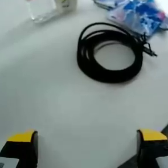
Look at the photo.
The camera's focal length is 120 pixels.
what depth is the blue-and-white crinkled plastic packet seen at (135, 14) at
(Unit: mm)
about 185 millimeters
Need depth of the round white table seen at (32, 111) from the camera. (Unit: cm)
about 14.6 centimeters
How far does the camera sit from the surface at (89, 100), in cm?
about 15.3 centimeters
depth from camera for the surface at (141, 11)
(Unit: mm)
about 213 millimeters
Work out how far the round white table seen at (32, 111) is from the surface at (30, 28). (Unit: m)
about 0.181 meters
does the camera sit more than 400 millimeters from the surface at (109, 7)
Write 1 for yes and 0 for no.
0
